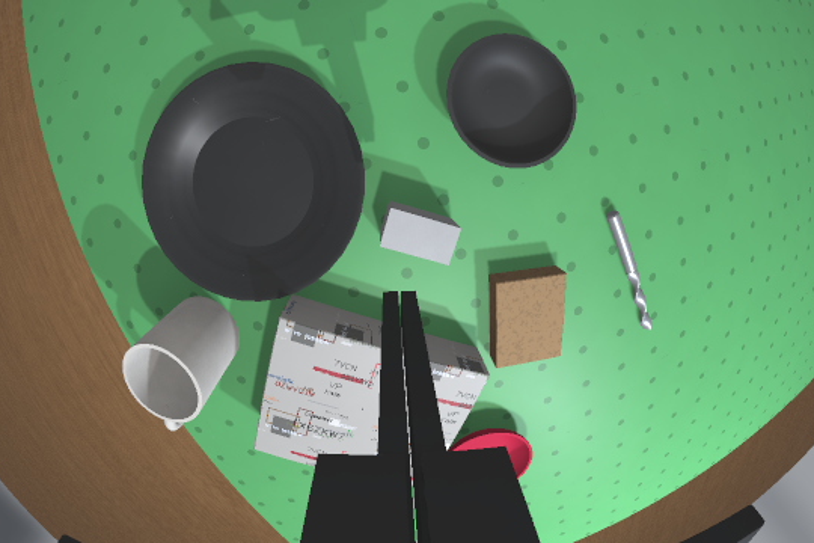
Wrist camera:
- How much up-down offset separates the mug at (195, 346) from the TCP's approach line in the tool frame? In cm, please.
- down by 5.5 cm
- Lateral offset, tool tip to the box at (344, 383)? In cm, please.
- left by 3.7 cm
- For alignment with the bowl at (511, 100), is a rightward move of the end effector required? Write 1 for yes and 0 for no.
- 1
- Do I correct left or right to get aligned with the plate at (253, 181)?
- left
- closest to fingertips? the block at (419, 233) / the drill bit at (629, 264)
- the block
